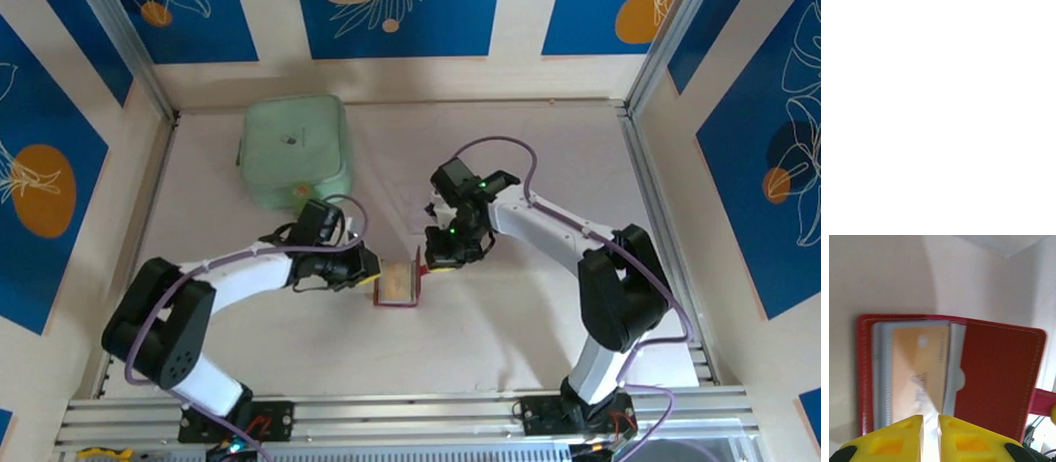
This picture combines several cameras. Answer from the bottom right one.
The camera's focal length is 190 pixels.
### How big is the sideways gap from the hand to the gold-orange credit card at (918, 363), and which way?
Left by 0.3 inches.

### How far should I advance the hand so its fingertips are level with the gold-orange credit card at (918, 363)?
2.0 inches.

